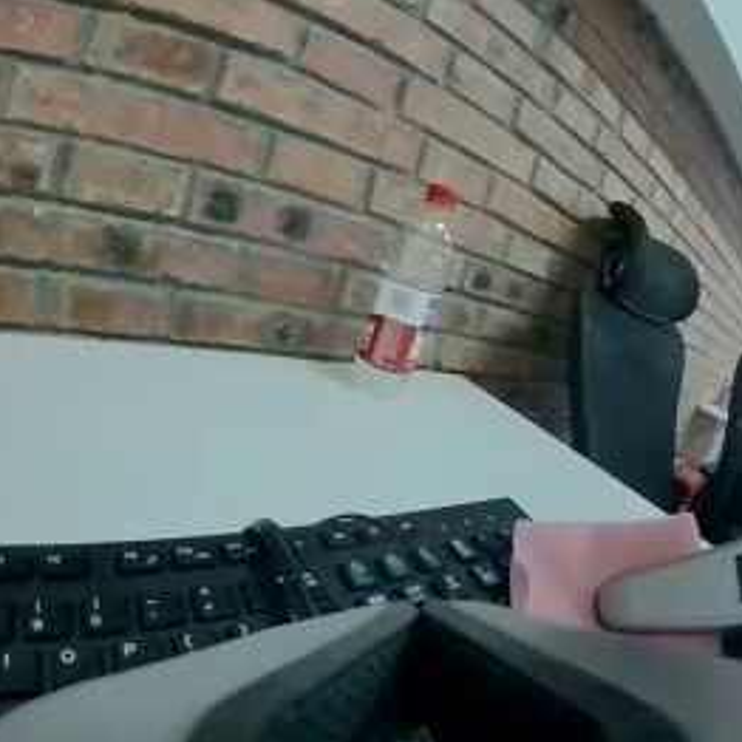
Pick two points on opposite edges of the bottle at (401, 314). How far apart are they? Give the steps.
True size ≈ 21.4 cm
Edge pixels: (376, 388), (445, 187)
Apparent size = √((445 − 376)² + (388 − 187)²) = 213 px
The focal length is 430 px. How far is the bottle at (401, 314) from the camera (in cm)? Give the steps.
Distance = focal length × true size / apparent size = 430 × 21.4 / 213 = 43.2 cm
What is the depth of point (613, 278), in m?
0.617
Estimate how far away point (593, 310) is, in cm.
56.0
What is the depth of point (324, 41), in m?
0.351
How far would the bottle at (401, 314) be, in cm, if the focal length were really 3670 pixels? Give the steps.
Distance = focal length × true size / apparent size = 3670 × 21.4 / 213 = 368.7 cm
